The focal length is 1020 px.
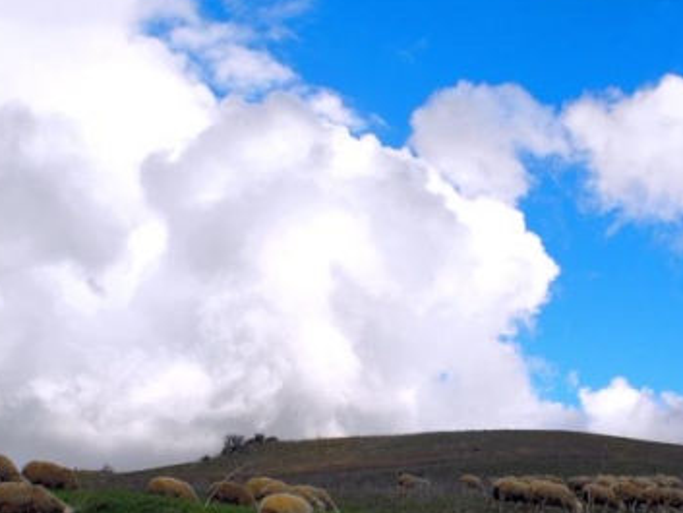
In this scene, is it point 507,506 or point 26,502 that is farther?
point 507,506

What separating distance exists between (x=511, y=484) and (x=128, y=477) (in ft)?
66.3

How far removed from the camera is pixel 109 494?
1734 centimetres

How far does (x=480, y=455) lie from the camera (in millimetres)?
51595

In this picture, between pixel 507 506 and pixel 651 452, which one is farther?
pixel 651 452

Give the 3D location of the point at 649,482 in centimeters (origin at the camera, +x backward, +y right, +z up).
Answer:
(-2498, 766, -564)

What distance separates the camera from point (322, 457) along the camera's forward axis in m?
54.6

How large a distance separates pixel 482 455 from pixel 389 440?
1005 centimetres

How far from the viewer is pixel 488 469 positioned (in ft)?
146

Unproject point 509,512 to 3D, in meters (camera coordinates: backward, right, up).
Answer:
(-22.33, 3.72, -5.62)

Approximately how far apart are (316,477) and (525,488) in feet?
64.1

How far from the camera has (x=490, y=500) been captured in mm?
24897

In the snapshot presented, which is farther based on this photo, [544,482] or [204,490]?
[204,490]

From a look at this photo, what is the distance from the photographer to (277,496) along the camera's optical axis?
15.6m

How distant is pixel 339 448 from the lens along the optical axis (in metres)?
58.6

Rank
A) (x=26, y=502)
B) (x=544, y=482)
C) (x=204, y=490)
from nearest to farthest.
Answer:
(x=26, y=502) < (x=544, y=482) < (x=204, y=490)

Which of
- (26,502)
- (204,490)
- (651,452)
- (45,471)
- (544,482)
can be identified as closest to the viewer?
(26,502)

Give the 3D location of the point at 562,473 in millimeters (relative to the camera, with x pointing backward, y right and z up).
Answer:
(-43560, 9528, -9344)

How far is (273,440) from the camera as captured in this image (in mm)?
62299

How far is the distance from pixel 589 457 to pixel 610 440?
33.4ft

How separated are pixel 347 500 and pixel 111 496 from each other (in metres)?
8.76

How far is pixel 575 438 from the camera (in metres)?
60.2

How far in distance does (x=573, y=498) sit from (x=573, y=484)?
13.7ft
